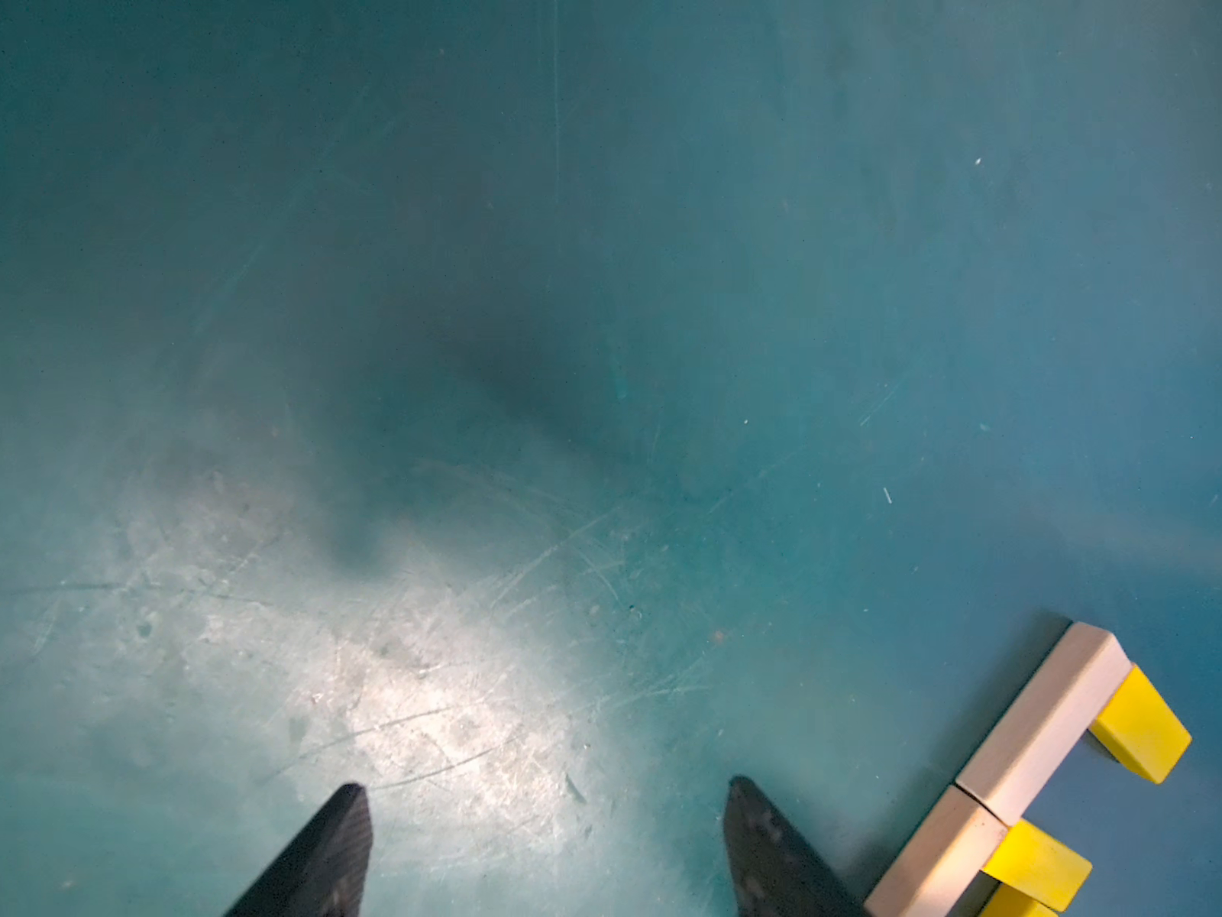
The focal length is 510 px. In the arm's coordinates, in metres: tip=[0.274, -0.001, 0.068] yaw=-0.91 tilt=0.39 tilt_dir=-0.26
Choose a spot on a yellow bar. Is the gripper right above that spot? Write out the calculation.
Yellow bar: pixel (1137, 727)
Going straight down, the gripper lands at: (491, 611)
Gap right in the image ≈ 0.304 m
Gap up in the image ≈ -0.099 m
Image right, in the arm's axes = (cos(yaw), sin(yaw)) = (cos(-0.91), sin(-0.91)) = (0.614, -0.790)
Image up, in the arm's axes = (-sin(yaw), cos(yaw)) = (0.790, 0.614)
Move = gap right · image right + gap up · image up = 0.304 · (0.614, -0.790) + (-0.099) · (0.790, 0.614) = (0.108, -0.301) m
New position = tip + move = (0.274, -0.001) + (0.108, -0.301) = (0.382, -0.302) m
Distance to move = √(0.108² + (-0.301)²) = 0.320 m
Lined up (within 0.02 m)? 0.320 ≥ 0.02, so no
